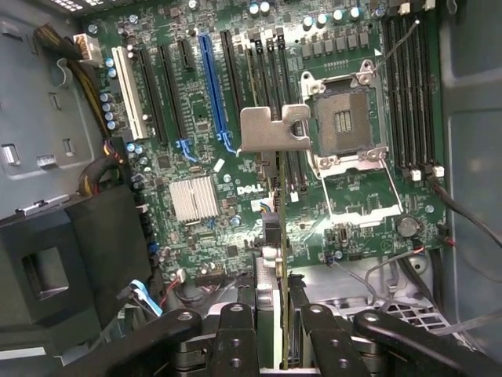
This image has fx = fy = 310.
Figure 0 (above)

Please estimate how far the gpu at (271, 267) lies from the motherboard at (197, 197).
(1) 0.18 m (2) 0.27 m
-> 1
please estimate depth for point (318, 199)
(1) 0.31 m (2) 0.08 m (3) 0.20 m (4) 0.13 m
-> 1
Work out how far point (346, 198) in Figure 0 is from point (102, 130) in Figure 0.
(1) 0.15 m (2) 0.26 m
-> 2
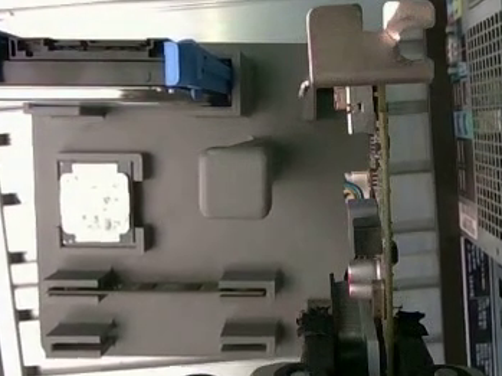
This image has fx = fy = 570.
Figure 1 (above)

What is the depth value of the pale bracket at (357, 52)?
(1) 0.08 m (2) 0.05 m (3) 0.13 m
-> 3
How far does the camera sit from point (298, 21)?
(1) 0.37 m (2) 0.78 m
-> 1
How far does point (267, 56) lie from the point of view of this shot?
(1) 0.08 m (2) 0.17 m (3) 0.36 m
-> 3
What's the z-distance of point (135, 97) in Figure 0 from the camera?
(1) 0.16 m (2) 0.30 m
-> 2
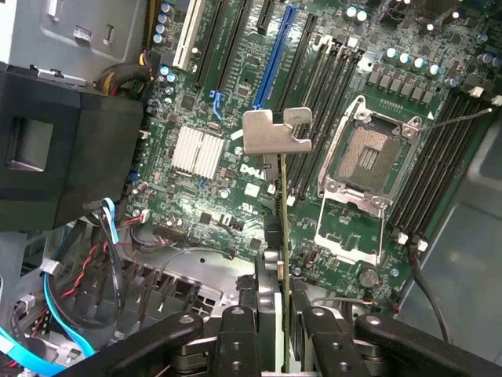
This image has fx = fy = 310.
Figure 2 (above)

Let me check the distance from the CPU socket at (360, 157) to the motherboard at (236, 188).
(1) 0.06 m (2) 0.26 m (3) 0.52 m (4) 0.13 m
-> 4
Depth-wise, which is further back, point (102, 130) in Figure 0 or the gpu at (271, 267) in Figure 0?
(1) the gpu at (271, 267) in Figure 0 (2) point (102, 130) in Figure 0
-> 2
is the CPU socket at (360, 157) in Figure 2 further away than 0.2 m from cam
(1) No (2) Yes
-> 2
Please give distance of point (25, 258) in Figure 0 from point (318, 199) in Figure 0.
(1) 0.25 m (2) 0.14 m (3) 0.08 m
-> 1
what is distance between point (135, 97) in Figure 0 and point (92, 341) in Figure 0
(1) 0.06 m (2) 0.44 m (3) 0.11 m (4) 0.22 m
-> 4
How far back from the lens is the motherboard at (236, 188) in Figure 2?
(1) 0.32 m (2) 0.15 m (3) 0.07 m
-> 1
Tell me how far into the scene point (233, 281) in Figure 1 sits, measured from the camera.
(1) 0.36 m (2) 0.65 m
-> 1
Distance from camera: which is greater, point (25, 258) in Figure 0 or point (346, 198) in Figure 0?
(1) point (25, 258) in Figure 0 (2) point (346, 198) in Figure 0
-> 2
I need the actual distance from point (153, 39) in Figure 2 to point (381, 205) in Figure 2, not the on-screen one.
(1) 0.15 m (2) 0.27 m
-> 2
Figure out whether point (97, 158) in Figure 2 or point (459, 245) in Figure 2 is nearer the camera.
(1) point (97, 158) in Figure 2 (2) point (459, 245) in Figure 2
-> 1
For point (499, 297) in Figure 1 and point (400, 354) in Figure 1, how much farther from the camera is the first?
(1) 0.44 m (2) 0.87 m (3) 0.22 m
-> 3
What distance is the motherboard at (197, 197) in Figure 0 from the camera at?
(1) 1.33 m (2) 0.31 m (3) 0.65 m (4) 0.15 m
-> 2
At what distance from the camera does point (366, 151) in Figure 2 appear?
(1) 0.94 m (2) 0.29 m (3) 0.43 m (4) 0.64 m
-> 2
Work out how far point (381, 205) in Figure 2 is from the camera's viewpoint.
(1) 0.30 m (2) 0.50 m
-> 1
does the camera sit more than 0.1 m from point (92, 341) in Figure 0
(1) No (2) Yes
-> 2
